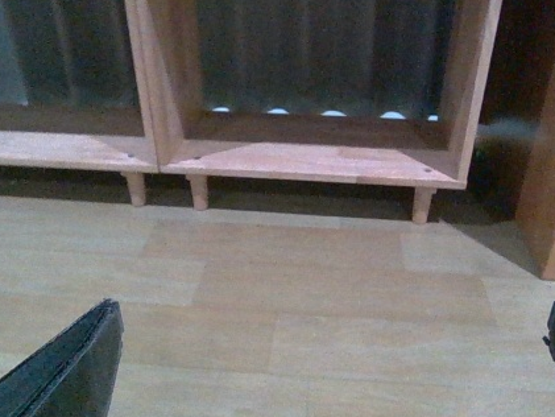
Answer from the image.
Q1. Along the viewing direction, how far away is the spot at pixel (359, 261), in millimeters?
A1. Roughly 968 mm from the viewpoint.

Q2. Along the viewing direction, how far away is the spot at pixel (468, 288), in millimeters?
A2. Roughly 905 mm from the viewpoint.

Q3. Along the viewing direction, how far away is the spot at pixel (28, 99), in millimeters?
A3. Roughly 1311 mm from the viewpoint.

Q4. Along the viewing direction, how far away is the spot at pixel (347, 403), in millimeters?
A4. Roughly 723 mm from the viewpoint.

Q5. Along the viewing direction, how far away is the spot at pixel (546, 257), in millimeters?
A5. Roughly 923 mm from the viewpoint.

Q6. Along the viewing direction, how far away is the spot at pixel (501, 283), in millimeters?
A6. Roughly 914 mm from the viewpoint.

